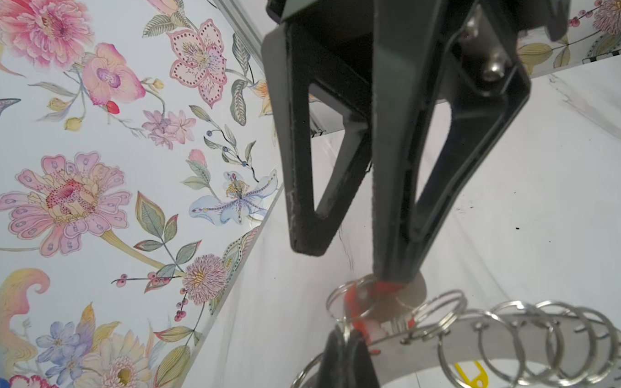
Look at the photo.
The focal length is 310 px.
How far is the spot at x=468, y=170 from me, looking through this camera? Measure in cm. 9.5
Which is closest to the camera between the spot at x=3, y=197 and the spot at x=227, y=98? spot at x=3, y=197
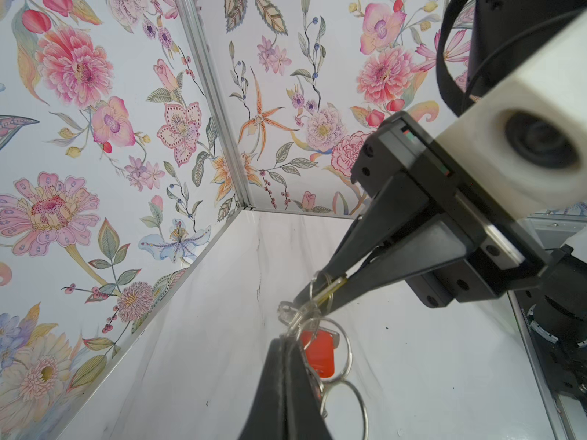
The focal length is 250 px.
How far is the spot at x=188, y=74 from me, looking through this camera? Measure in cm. 66.9
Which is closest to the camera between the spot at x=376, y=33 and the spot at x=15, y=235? spot at x=15, y=235
